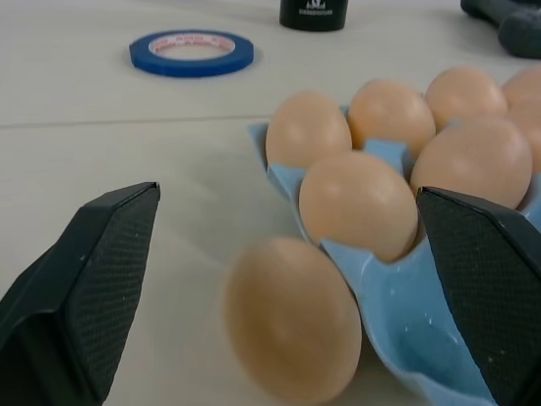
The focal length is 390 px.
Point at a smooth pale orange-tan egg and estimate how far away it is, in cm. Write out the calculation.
Position in the image: (290, 309)
Endpoints: (234, 351), (350, 293)
Size in the image = √((350 − 234)² + (351 − 293)²) = 130 px
Real size ≈ 3.9 cm
Distance from the camera = focal length × real size / size in the image = 390 × 3.9 / 130 = 11.7 cm
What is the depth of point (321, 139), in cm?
16.9
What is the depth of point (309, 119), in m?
0.174
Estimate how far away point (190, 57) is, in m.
0.361
